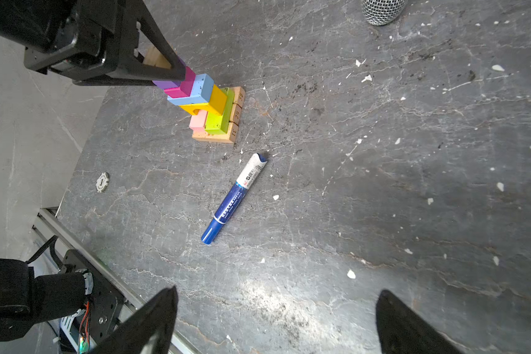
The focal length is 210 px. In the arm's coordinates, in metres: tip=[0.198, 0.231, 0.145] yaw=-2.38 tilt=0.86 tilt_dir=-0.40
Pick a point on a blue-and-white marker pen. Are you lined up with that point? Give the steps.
Blue-and-white marker pen: at (257, 162)
Spot straight below the gripper: (329, 270)
Error right in the image ≈ -0.077 m
Error up in the image ≈ 0.116 m
Image right, in the arm's axes = (cos(yaw), sin(yaw)) = (cos(-2.38), sin(-2.38)) = (-0.724, -0.690)
Image up, in the arm's axes = (-sin(yaw), cos(yaw)) = (0.690, -0.724)
Move = error right × image right + error up × image up = -0.077 × (-0.724, -0.690) + 0.116 × (0.690, -0.724) = (0.136, -0.031) m
Goal = tip + move = (0.198, 0.231) + (0.136, -0.031) = (0.334, 0.200) m
Distance to move = √(0.136² + (-0.031)²) = 0.139 m
Lined up (within 0.02 m)? 0.139 ≥ 0.02, so no
